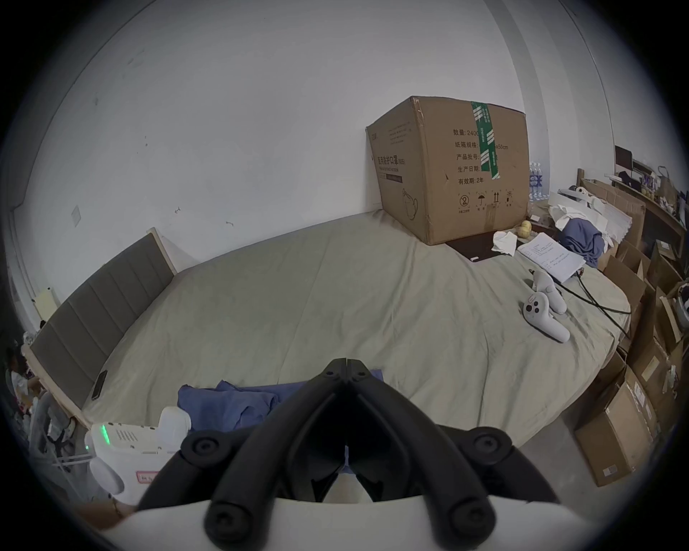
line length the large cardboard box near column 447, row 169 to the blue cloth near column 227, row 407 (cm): 81
